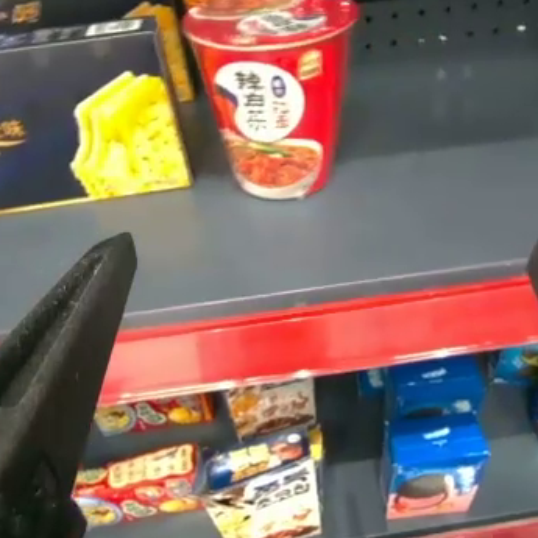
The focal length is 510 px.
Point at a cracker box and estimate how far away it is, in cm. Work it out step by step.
Location: (36, 111)
Opposite edges: (18, 34), (42, 205)
Size in pixels = sqrt((42 - 18)**2 + (205 - 34)**2) = 173 px
Actual size ~ 10.6 cm
Distance from the camera = focal length * actual size / size in pixels = 510 * 10.6 / 173 = 31.2 cm
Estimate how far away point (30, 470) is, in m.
0.076
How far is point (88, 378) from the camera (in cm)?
10.0
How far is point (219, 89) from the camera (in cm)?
28.7
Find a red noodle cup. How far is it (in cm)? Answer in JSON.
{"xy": [269, 50], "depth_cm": 25.9}
